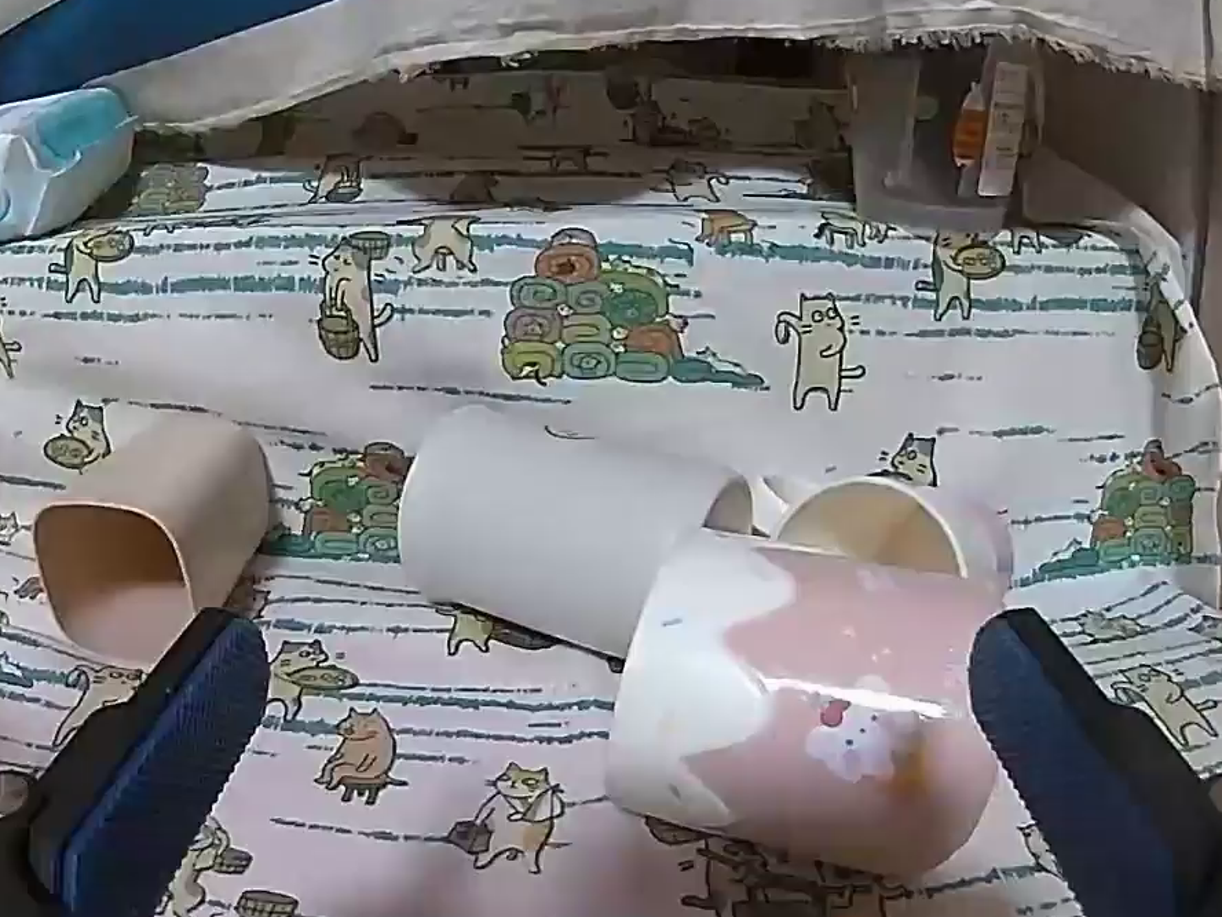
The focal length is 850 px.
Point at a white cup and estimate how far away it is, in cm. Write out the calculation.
Pixel: (526, 523)
Edges: (545, 634), (593, 439)
Apparent span = √((593 - 545)² + (634 - 439)²) = 201 px
True span ≈ 7.3 cm
Depth = focal length · true span / apparent span = 850 · 7.3 / 201 = 30.9 cm
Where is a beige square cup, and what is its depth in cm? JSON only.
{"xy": [106, 543], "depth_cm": 30.6}
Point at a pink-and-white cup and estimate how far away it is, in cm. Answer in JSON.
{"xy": [794, 711], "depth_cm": 17.9}
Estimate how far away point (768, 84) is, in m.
0.49
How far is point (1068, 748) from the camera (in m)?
0.08
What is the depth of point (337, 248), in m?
0.34
